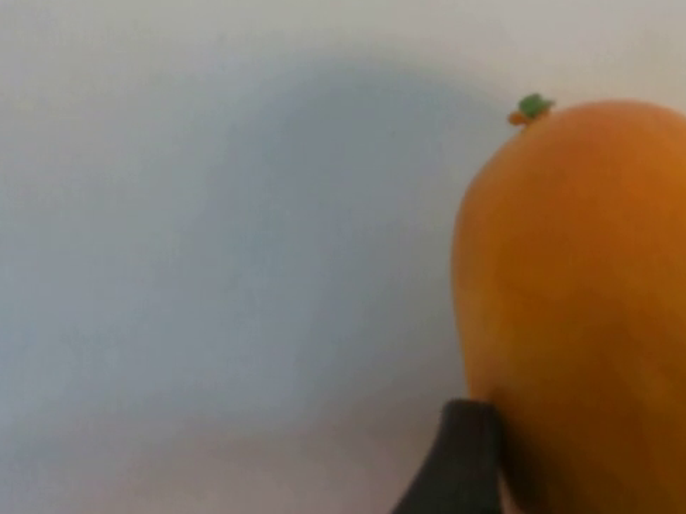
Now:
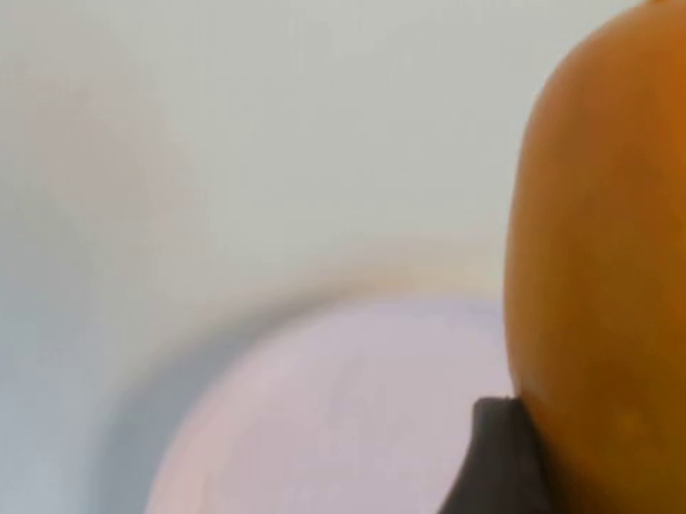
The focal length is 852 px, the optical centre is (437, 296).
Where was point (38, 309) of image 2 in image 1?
out of view
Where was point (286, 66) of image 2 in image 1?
[246, 9]
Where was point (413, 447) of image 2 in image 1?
out of view
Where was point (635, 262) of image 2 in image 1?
moved
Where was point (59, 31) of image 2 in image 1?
out of view
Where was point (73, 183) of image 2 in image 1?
out of view
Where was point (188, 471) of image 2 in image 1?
out of view
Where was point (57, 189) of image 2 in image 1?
out of view
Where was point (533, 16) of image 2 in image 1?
out of view
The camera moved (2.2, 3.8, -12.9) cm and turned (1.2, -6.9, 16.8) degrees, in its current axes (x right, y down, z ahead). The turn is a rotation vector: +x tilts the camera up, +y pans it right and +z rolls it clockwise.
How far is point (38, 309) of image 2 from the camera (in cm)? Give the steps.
Same point in image 1: out of view, so can't triangulate
Depth by eye ≈ 28.8 cm
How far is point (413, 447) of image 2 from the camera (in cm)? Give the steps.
Same point in image 1: out of view, so can't triangulate
Depth by eye ≈ 28.8 cm
